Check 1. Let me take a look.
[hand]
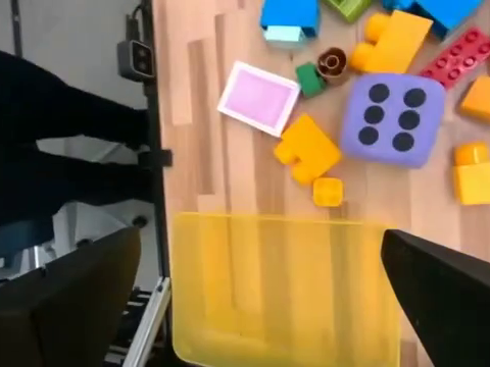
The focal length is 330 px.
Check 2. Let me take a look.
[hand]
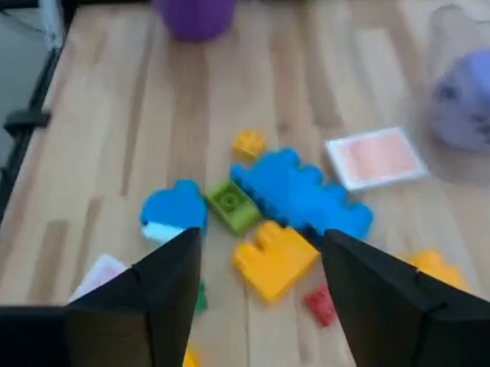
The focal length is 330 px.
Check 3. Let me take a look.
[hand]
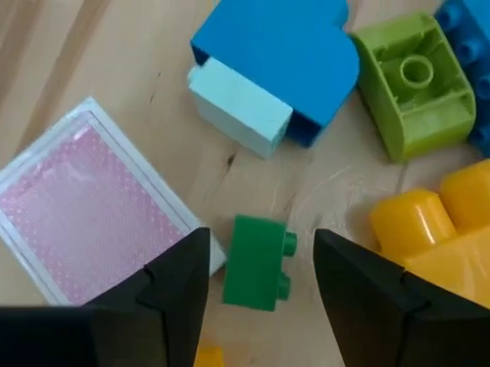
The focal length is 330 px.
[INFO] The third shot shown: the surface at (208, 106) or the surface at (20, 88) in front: The surface at (208, 106)
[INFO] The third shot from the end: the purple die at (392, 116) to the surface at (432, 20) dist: 12 centimeters
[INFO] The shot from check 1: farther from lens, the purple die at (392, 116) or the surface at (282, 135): The surface at (282, 135)
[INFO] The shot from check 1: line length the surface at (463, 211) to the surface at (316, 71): 21 centimeters
